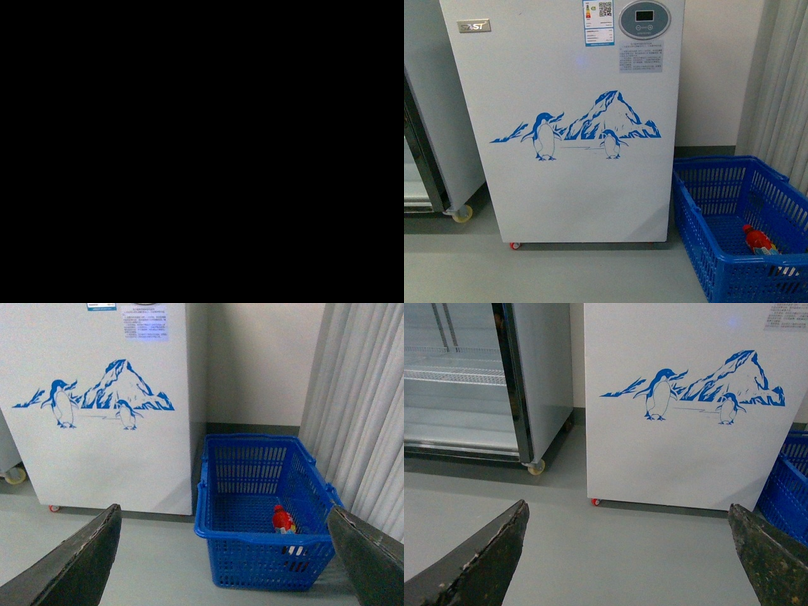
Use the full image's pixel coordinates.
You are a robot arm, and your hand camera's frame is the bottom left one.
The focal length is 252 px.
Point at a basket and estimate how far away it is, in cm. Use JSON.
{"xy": [252, 556], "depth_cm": 57.6}
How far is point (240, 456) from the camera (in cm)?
88.8
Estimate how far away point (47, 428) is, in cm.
68.1
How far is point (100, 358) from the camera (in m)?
0.576
